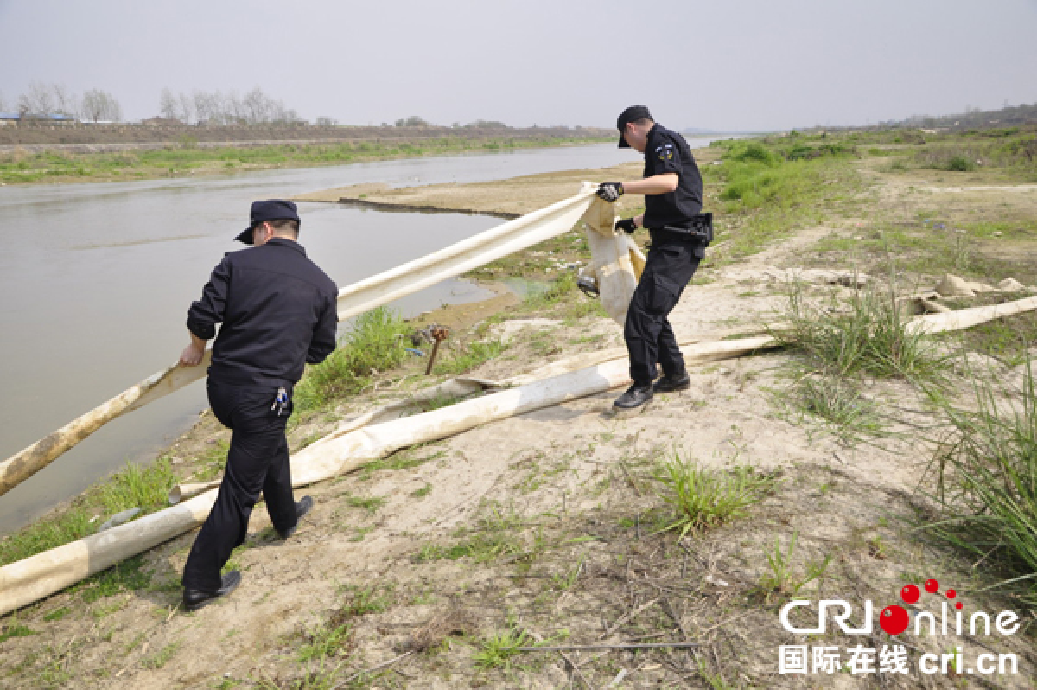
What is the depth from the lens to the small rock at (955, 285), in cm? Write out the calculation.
Edge pixels: (935, 289), (973, 289)
Physical span across the view ≈ 32.3 cm
Span in the image = 973 - 935 = 38 px
Focal length ≈ 630 px
Distance = focal length × physical span / span in the image = 630 × 32.3 / 38 = 535.5 cm
